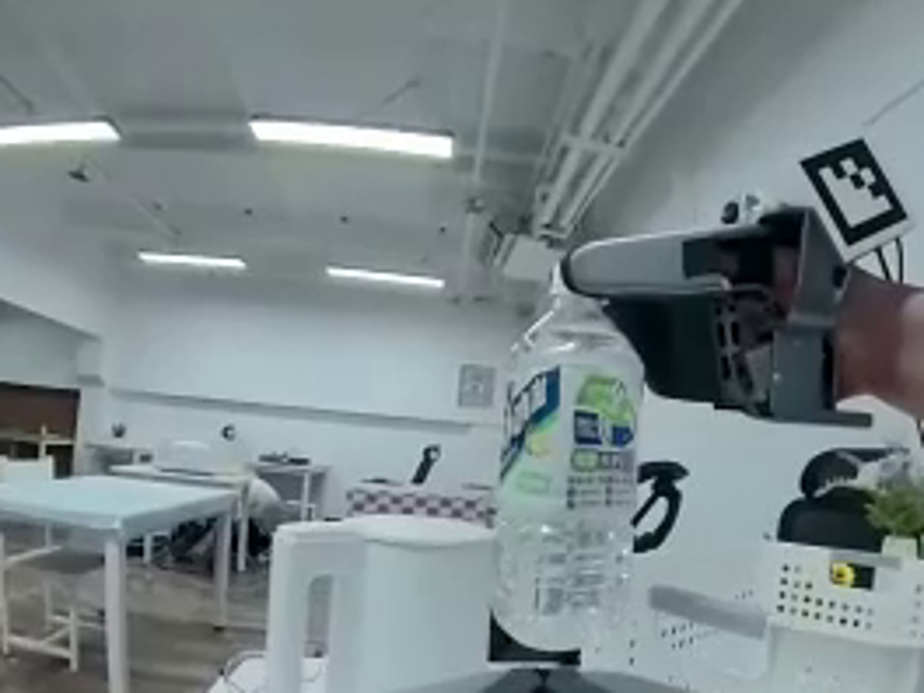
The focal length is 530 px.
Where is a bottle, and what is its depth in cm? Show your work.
Pixel: (565, 502)
Endpoints: (500, 460), (636, 468)
Size in the image = sqrt((636 - 500)**2 + (468 - 460)**2) = 136 px
Actual size ~ 6.5 cm
Distance from the camera = focal length * actual size / size in the image = 530 * 6.5 / 136 = 25.3 cm
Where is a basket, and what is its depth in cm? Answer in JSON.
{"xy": [845, 638], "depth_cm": 24.1}
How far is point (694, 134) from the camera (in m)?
2.64
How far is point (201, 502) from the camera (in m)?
2.21
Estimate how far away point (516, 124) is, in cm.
380.0
